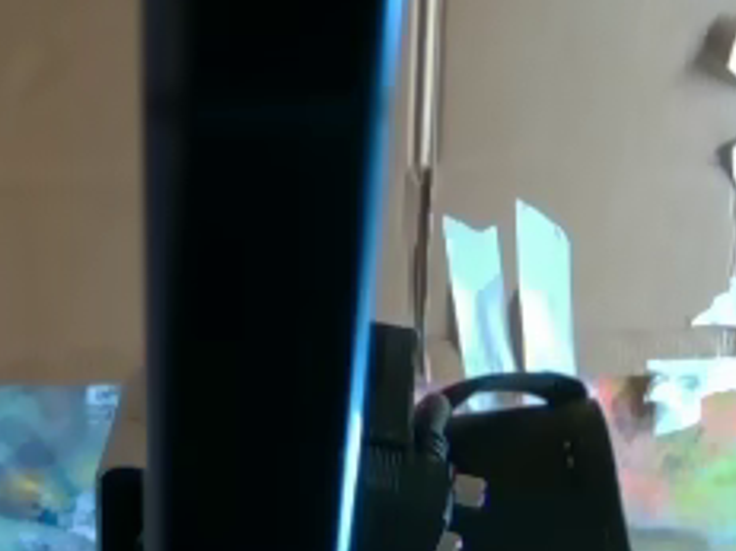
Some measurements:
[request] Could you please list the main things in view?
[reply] Dark upright bar, black object with a handle, pale pieces, beige surface, multicolored areas
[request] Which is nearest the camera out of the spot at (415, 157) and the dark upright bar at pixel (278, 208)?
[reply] The dark upright bar at pixel (278, 208).
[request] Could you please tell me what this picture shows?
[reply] It is a blurry close view of a large dark upright shape with a bright blue edge, in front of a black object with a curved handle, pale pieces and a beige background.
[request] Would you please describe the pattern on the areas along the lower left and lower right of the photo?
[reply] They have a blurry, mottled pattern of mixed colors.
